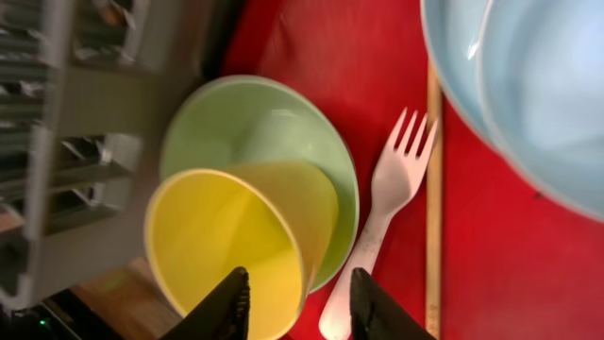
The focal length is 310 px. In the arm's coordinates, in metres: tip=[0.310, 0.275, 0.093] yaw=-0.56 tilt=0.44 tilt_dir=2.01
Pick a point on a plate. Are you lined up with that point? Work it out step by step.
Plate: at (246, 122)
Spot straight below the gripper: (317, 256)
Error right in the image ≈ -0.067 m
Error up in the image ≈ 0.044 m
Image right, in the arm's axes = (cos(yaw), sin(yaw)) = (cos(-0.56), sin(-0.56)) = (0.847, -0.531)
Image up, in the arm's axes = (-sin(yaw), cos(yaw)) = (0.531, 0.847)
Move = error right · image right + error up · image up = -0.067 · (0.847, -0.531) + 0.044 · (0.531, 0.847) = (-0.033, 0.073) m
Goal = tip + move = (0.310, 0.275) + (-0.033, 0.073) = (0.277, 0.348) m
Length of the move = √((-0.033)² + 0.073²) = 0.080 m
Lined up (within 0.02 m)? 0.080 ≥ 0.02, so no
